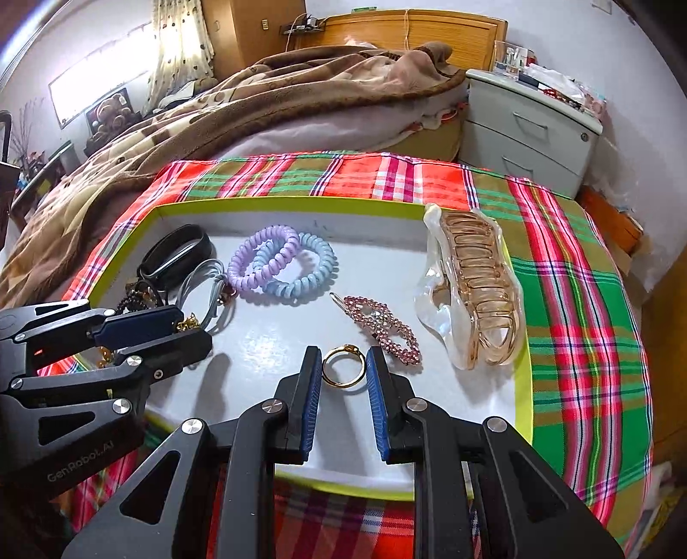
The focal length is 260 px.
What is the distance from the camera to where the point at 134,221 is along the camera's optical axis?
22.6 centimetres

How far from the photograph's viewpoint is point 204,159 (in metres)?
0.389

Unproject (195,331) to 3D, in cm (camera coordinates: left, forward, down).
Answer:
(7.4, 11.8, 2.1)

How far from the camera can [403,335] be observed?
13.4 cm

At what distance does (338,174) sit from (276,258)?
0.428ft

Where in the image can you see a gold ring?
[344,368]

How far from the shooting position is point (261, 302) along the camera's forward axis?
0.155 metres

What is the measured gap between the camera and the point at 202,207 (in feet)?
0.608

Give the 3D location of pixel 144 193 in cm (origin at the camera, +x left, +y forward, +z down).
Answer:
(28.5, 28.6, -13.8)

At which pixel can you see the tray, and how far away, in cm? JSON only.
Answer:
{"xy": [522, 387], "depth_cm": 8.8}

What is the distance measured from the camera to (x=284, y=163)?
10.31 inches

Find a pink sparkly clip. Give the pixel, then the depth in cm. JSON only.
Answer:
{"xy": [382, 323], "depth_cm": 13.8}

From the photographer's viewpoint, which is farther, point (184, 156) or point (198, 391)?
point (184, 156)

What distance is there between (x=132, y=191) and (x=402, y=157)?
1.439 ft

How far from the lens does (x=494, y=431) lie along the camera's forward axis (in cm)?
5.9

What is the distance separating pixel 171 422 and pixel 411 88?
2.397 ft

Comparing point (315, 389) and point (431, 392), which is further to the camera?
point (431, 392)

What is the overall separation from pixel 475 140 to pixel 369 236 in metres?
0.707

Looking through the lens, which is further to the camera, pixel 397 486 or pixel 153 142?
pixel 153 142

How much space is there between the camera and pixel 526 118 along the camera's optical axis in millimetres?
449
